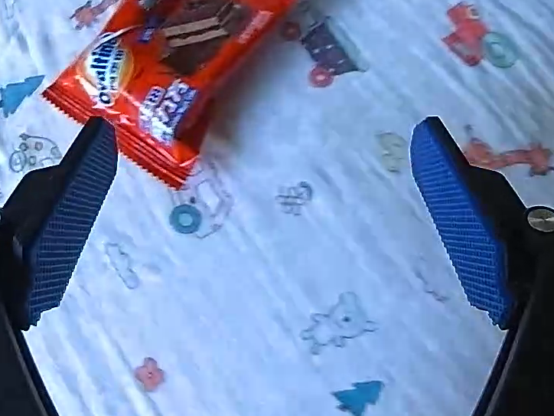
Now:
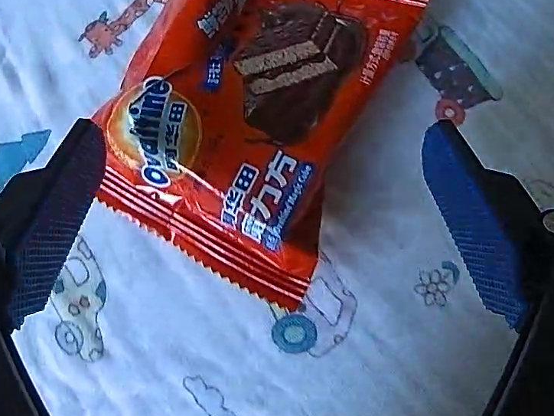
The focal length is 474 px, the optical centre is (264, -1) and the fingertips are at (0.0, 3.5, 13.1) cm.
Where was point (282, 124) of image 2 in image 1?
[183, 64]
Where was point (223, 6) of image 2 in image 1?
out of view
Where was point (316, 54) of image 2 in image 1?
[215, 25]
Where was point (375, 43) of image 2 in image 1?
[254, 18]
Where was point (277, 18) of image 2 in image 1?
[196, 3]
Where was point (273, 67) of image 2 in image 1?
[186, 32]
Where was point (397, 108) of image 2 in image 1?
[278, 69]
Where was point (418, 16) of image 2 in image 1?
[290, 3]
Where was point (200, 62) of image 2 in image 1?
[139, 27]
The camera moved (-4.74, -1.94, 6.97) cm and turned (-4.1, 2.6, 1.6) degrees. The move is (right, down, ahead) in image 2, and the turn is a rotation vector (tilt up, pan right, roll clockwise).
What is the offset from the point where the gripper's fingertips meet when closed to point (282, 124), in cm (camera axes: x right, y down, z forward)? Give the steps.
Same point in image 1: (183, 64)
Lens distortion: small
With the camera's turn undone = (183, 64) rotated by (4.1, -2.6, -1.6) degrees = (163, 33)
Shift in x = 163 − 282 = -119 px
Pixels from centre = 163 − 264 = -101 px
Depth = (focal length × move right − pixels from centre × move ahead) ÷ shift = (474 × (-4.74) − (-101) × 6.97) ÷ (-119) = (-2246.76 − (-703.97)) ÷ (-119) = -1542.79 ÷ (-119) = 13.0 cm
Right of the camera = (x − centre x) × depth ÷ focal length = (282 − 264) × 13.0 ÷ 474 = 0.5 cm
Down from the camera = (y − centre y) × depth ÷ focal length = (124 − (-1)) × 13.0 ÷ 474 = 3.4 cm
From the fingertips = (right, down, depth) − fingertips = (0.5, 3.4, 13.0) − (0.0, 3.5, 13.1) = (0.5, -0.1, -0.1) cm
Between the fingers? yes
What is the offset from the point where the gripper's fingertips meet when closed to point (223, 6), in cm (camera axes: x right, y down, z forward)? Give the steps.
Same point in image 1: out of view, so can't triangulate
Estimated depth ≈ 14.7 cm
Right of the camera = (x − centre x) × depth ÷ focal length = (223 − 264) × 14.7 ÷ 474 = -1.3 cm
Down from the camera = (y − centre y) × depth ÷ focal length = (6 − (-1)) × 14.7 ÷ 474 = 0.2 cm
From the fingertips = (right, down, depth) − fingertips = (-1.3, 0.2, 14.7) − (0.0, 3.5, 13.1) = (-1.3, -3.3, 1.6) cm
Between the fingers? no
